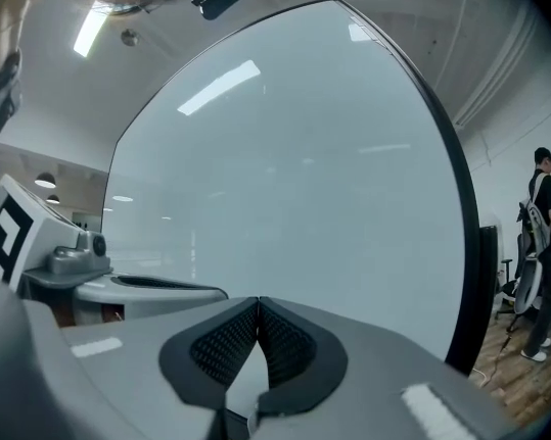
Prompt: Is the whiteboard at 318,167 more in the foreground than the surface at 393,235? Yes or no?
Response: no

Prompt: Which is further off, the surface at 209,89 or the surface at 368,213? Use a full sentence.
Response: Given the surface at 209,89 and the surface at 368,213, the farther one from the lens is the surface at 209,89.

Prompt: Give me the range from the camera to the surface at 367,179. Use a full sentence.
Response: The camera is separated from the surface at 367,179 by 4.7 in.

